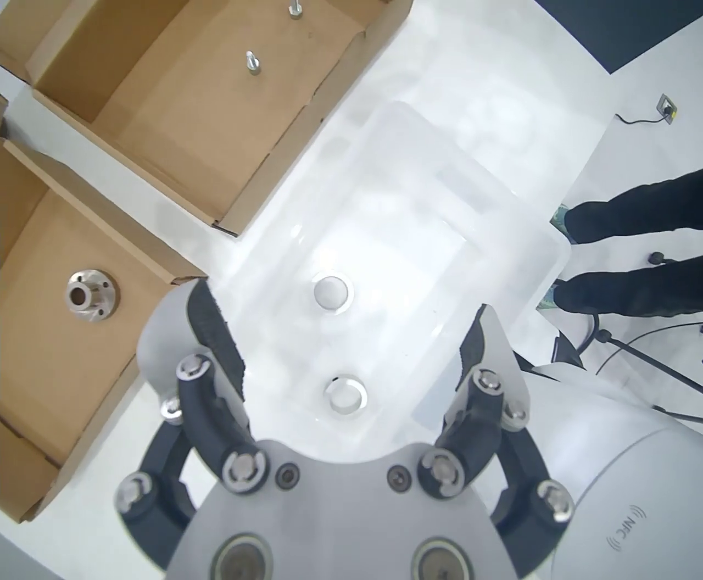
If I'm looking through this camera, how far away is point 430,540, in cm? 4.8 centimetres
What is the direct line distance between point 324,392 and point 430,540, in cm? 25.0 centimetres
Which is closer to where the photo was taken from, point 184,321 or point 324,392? point 184,321
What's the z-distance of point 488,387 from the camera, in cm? 7.9 centimetres
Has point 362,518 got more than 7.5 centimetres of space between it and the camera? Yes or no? no
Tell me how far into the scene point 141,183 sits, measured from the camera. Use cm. 27.0 centimetres
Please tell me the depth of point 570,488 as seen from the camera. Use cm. 21.3 centimetres
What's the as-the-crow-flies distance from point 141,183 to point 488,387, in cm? 35.5 centimetres
